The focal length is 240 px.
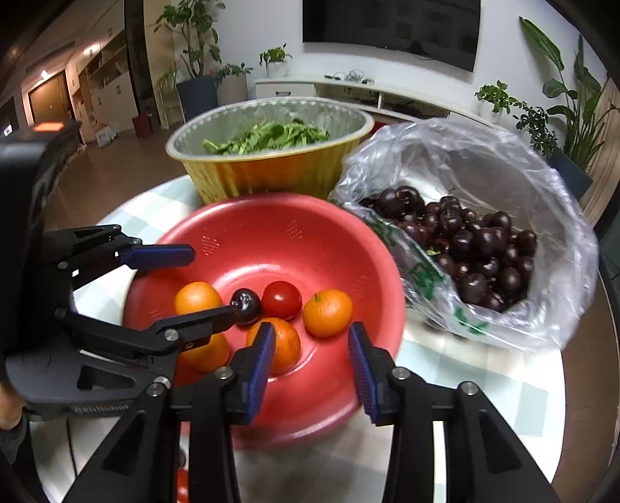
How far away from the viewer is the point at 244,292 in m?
0.177

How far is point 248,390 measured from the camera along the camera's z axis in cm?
7.2

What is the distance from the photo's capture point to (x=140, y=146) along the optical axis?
1838 millimetres

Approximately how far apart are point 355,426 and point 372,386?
95mm

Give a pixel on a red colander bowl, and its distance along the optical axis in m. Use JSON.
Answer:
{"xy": [310, 232], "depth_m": 0.204}

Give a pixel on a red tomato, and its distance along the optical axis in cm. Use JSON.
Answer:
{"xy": [282, 300], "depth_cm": 17.5}

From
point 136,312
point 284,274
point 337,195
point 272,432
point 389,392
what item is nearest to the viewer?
point 389,392

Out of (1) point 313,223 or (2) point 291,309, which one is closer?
(2) point 291,309

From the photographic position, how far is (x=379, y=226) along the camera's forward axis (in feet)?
0.566

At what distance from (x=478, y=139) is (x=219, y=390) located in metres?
0.258

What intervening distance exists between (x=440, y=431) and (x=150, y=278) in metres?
0.255

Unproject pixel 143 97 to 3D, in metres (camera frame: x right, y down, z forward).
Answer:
(-2.075, -2.133, 1.798)

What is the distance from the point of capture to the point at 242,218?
20.4cm

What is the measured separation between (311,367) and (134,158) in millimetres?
2573

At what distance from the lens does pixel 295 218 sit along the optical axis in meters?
0.204

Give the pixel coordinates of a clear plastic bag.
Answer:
[503,163]

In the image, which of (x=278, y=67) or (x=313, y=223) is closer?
(x=313, y=223)

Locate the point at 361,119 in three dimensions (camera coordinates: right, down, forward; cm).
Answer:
(6.2, -18.5, 24.6)

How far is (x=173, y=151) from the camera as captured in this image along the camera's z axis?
189 mm

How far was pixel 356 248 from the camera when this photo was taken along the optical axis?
0.573 ft
